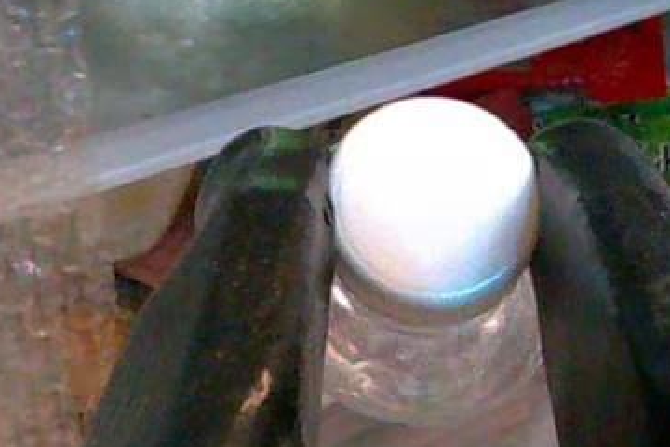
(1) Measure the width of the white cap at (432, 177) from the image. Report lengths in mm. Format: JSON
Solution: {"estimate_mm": 23}
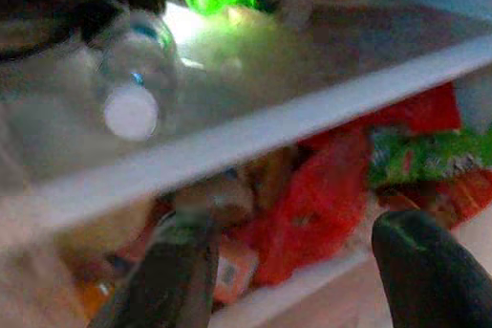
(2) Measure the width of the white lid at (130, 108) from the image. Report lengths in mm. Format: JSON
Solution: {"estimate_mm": 30}
